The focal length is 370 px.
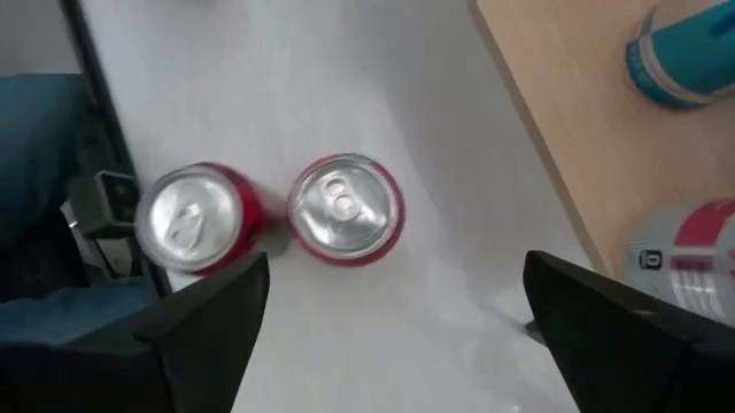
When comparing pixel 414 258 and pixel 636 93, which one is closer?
pixel 636 93

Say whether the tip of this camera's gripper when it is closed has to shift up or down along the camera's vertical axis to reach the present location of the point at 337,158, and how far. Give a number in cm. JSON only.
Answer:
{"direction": "up", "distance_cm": 4.2}

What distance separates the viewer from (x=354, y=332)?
31.1 centimetres

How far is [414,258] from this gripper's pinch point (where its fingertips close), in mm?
210

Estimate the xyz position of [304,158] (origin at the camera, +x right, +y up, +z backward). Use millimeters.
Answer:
(-53, 39, -323)

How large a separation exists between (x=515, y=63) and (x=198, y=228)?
0.178 m

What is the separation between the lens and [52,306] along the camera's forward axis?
0.422 meters

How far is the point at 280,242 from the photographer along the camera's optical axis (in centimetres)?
31.5

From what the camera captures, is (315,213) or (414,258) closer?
(315,213)

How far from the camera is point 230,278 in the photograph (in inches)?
3.20

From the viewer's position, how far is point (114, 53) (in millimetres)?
329

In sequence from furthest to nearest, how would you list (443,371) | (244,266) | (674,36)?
1. (443,371)
2. (674,36)
3. (244,266)

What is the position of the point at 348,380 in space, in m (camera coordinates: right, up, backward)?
(-0.015, -0.146, -0.308)

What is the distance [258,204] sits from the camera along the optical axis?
0.687 ft

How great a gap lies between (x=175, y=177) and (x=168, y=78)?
18.1 centimetres

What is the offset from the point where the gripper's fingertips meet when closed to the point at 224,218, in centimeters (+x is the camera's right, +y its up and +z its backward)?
(-8.5, 1.1, -8.5)

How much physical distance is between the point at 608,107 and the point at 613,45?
0.102 ft

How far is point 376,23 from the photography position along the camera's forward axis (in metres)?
0.332

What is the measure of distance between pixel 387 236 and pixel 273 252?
0.152 meters

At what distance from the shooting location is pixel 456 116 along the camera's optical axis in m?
0.326

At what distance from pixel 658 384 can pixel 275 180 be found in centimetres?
29.1

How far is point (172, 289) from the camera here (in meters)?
0.312

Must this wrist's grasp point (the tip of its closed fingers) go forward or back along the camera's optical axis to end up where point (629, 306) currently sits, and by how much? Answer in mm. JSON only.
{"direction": "back", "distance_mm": 37}

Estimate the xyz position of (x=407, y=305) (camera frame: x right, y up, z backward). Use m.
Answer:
(0.034, -0.085, -0.313)

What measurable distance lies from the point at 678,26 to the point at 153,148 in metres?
0.356

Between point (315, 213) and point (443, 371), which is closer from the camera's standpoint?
point (315, 213)

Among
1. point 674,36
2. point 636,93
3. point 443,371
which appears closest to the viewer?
point 674,36
